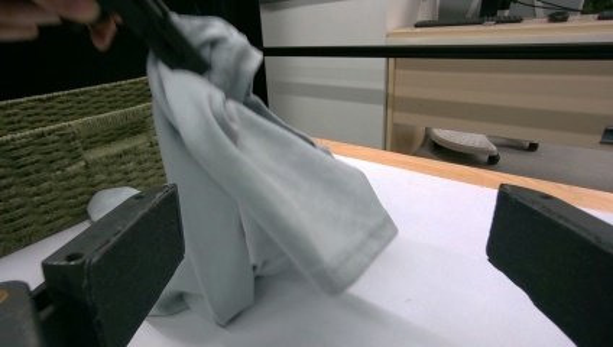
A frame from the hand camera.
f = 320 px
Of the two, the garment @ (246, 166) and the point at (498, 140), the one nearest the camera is the garment @ (246, 166).
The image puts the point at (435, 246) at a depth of 302 millimeters.
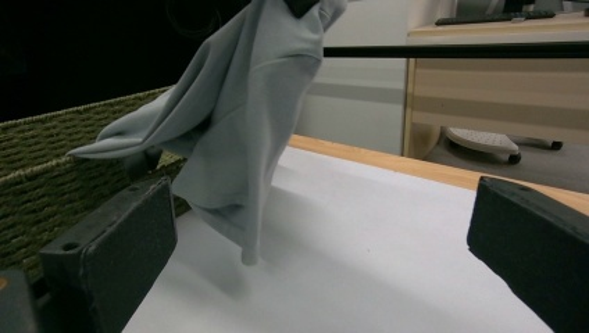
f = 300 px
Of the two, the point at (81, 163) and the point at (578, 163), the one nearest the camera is the point at (81, 163).
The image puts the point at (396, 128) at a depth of 1468 millimeters.
